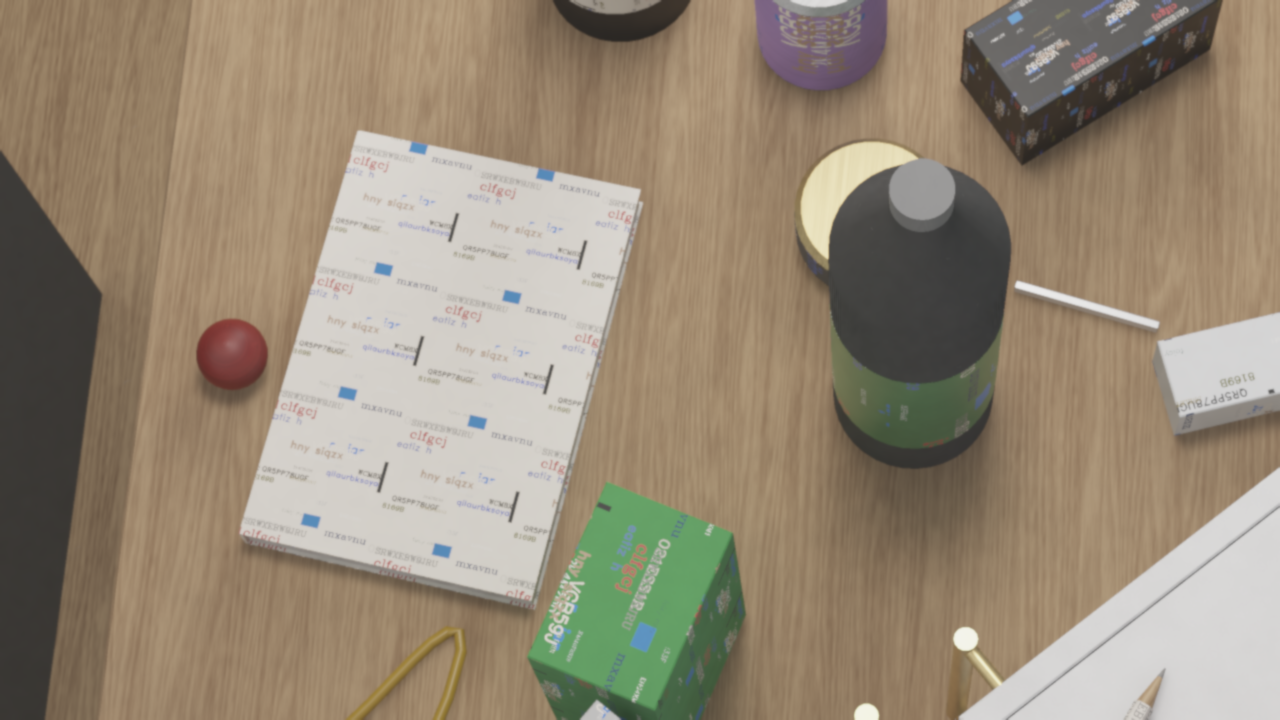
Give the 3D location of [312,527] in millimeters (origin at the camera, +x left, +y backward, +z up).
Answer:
(178, -1708, -91)

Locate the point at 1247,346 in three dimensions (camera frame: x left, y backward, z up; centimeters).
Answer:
(-32.6, -168.8, 0.7)

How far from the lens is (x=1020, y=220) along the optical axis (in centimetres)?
175.6

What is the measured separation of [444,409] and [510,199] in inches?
5.00

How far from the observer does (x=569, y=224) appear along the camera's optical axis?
175.2cm

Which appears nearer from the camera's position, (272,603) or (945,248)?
(945,248)

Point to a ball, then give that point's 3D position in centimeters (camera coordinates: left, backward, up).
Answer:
(231, 354), at (22.4, -172.3, 0.3)

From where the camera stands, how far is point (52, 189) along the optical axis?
273.5 centimetres

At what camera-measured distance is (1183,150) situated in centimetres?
176.2

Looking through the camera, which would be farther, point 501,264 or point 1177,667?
point 501,264

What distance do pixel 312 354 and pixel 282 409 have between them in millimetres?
35

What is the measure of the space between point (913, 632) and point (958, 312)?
0.261 metres

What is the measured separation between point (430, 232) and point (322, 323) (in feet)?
0.259

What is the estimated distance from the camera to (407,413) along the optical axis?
1724 millimetres

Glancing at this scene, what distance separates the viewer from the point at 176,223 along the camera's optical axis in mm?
1791

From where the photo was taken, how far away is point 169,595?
5.654ft

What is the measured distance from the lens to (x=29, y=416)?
8.195 feet

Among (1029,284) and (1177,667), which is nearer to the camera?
(1177,667)
